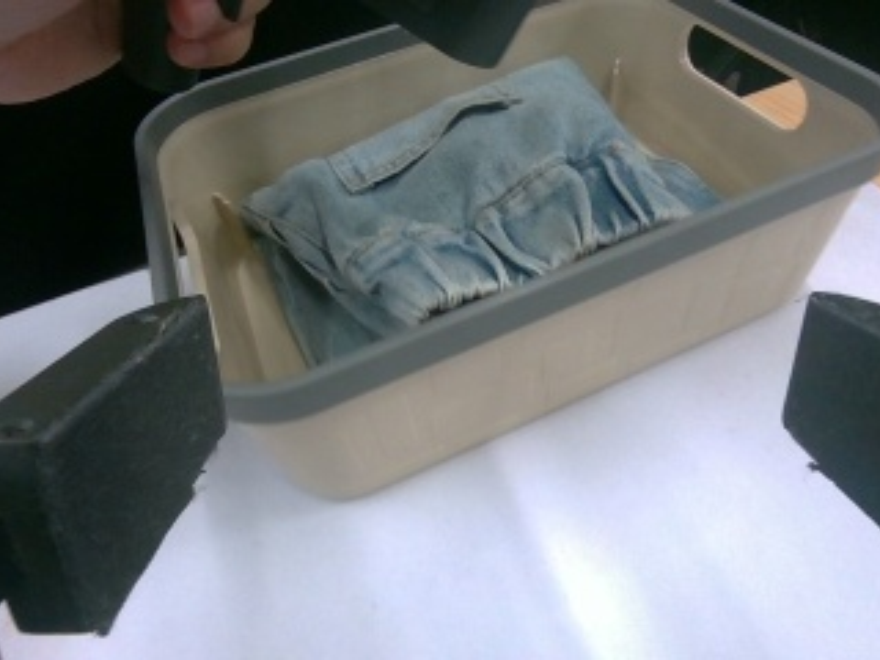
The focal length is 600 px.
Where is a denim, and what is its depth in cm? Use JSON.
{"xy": [507, 182], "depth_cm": 24.5}
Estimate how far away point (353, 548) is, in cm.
22.2
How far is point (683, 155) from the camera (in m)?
0.325
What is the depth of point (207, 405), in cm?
8.7
